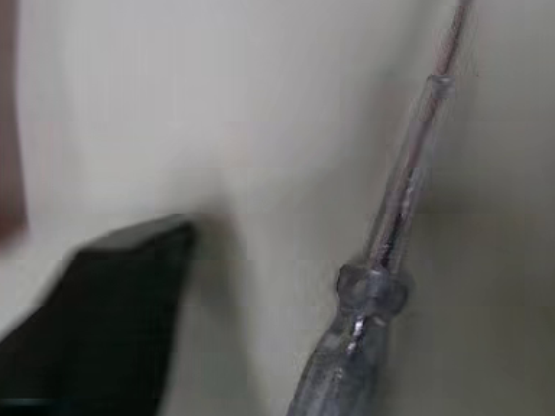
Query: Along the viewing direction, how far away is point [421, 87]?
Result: 0.11 meters.
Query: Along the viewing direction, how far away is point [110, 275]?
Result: 0.07 meters.
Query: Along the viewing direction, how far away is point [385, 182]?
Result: 0.10 meters.
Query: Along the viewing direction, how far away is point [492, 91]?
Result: 0.11 meters.
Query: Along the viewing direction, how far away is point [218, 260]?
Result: 0.10 meters.
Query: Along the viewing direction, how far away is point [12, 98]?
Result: 0.11 meters.
